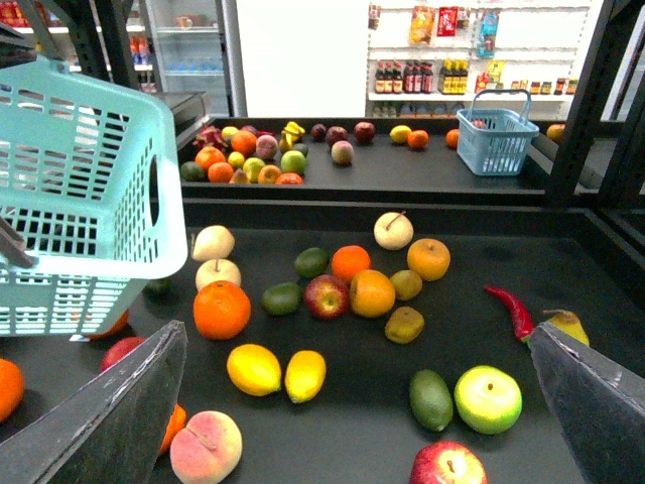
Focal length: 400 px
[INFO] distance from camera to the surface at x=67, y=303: 450 mm
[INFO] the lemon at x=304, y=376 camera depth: 577 mm
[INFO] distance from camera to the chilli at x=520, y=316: 719 mm
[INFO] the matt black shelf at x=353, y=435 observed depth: 544 mm
